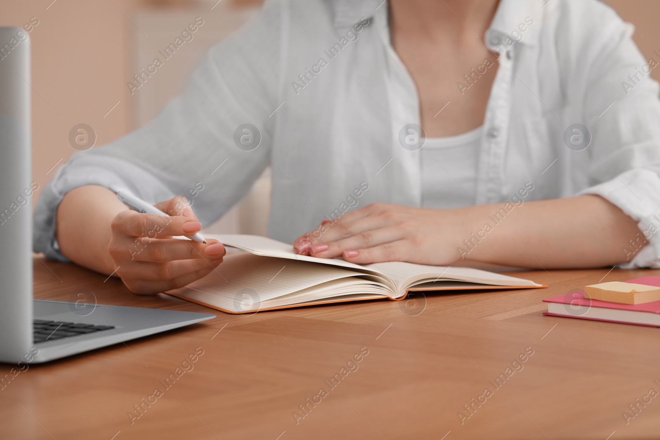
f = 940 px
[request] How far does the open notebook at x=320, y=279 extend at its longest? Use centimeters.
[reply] 28 centimeters.
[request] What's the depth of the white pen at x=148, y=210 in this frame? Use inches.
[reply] 28 inches.
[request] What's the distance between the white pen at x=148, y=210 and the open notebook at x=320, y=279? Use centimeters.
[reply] 14 centimeters.
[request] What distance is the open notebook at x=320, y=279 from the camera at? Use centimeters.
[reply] 69 centimeters.
